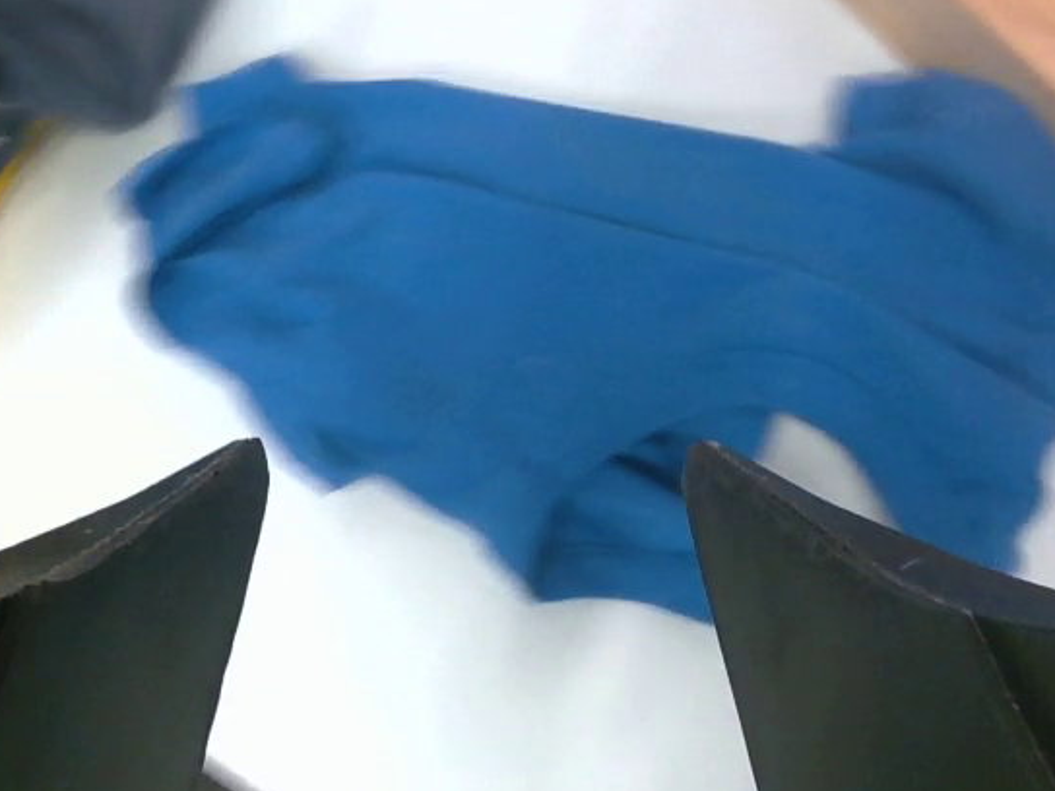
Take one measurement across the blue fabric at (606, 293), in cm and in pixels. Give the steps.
Physical span ≈ 21.3 cm
Edge pixels: (600, 595), (611, 116)
Span in pixels = √((611 - 600)² + (595 - 116)²) = 479 px
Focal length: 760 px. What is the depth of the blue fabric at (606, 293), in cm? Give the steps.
Depth = focal length × physical span / span in pixels = 760 × 21.3 / 479 = 33.8 cm
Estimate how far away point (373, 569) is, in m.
0.342
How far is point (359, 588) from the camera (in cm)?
34.2
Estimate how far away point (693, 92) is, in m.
0.360
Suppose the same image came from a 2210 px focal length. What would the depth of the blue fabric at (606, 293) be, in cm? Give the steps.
Depth = focal length × physical span / span in pixels = 2210 × 21.3 / 479 = 98.3 cm
